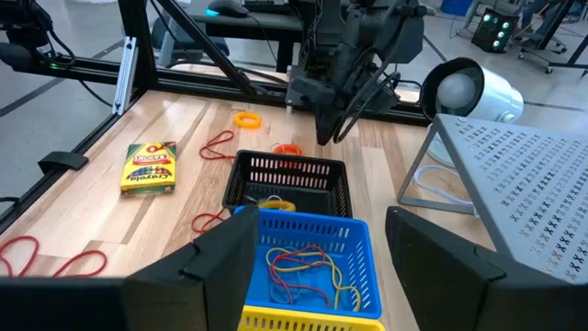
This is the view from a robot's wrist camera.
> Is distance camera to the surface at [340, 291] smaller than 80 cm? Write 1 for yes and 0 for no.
1
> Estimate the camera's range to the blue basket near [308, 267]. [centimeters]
34.9 cm.
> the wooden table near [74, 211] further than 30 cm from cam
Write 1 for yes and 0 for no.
1
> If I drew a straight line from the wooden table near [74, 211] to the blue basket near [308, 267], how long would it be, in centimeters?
I get 30.5 cm.
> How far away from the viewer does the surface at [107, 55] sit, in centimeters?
That's 252.9 cm.
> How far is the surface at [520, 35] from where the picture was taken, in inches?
The camera is 151.7 in from the surface at [520, 35].
